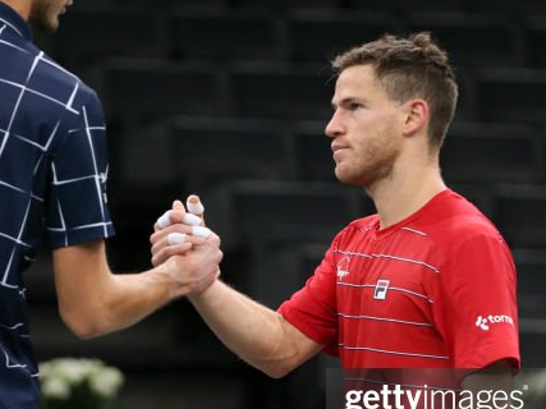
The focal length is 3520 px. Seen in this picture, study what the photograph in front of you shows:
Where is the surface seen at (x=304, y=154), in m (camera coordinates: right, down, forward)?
(0.15, -0.24, 16.61)

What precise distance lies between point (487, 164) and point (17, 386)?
464 inches

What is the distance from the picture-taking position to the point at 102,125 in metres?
5.18

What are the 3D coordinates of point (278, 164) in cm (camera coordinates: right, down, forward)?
(2, -19, 1640)

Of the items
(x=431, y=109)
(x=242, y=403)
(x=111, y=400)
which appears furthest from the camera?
(x=242, y=403)

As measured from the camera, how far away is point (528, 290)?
15.5 metres

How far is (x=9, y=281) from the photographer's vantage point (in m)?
5.14

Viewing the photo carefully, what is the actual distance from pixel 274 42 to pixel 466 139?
66.0 inches

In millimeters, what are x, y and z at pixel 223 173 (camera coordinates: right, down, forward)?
(-229, -144, 16176)

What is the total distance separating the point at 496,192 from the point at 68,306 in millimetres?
11076

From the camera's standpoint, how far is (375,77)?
6.39m

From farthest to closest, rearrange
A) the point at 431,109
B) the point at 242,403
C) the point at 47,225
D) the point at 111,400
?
the point at 242,403
the point at 111,400
the point at 431,109
the point at 47,225

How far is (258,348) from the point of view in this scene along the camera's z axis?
6.75 m

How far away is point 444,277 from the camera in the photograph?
19.5 ft

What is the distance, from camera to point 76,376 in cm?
1312

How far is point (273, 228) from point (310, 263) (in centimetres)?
105

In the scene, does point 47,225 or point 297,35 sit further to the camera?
point 297,35

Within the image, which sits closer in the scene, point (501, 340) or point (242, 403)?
point (501, 340)

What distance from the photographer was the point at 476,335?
19.0 ft

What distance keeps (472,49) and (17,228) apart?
44.9ft

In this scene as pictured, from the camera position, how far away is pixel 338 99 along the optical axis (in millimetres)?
6470

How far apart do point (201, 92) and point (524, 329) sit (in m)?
2.94
